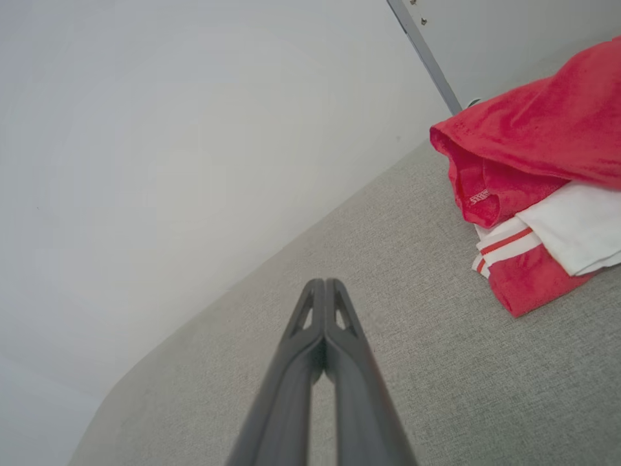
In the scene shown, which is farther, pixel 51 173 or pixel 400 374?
pixel 51 173

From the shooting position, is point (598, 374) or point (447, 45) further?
point (447, 45)

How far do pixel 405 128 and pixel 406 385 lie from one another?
510mm

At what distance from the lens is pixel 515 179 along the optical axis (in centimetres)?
21.8

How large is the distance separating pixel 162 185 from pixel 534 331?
0.639 m

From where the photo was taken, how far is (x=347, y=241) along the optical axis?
351 mm

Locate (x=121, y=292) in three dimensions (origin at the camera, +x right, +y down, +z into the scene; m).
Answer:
(-0.446, 0.140, 0.761)

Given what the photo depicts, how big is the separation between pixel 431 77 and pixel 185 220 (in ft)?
1.814

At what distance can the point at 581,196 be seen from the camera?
0.184 meters

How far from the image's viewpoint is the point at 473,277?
0.215 meters

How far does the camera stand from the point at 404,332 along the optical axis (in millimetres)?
222

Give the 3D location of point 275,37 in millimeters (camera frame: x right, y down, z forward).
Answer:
(-58, -318, 514)

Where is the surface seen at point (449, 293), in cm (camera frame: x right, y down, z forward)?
(9.7, 4.2, 21.9)

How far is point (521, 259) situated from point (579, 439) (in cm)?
9.4

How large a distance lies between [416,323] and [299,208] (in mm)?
475

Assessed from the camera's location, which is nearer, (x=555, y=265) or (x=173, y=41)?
(x=555, y=265)

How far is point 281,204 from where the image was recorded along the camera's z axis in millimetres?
665

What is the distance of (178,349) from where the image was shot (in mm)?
484

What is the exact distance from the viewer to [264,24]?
1.645 feet

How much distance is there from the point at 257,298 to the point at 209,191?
320mm

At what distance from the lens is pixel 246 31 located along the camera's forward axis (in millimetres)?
505

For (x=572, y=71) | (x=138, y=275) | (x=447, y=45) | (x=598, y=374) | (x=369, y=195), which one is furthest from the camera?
(x=138, y=275)

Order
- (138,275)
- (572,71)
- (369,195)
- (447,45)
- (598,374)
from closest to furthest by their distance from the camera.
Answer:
1. (598,374)
2. (572,71)
3. (369,195)
4. (447,45)
5. (138,275)
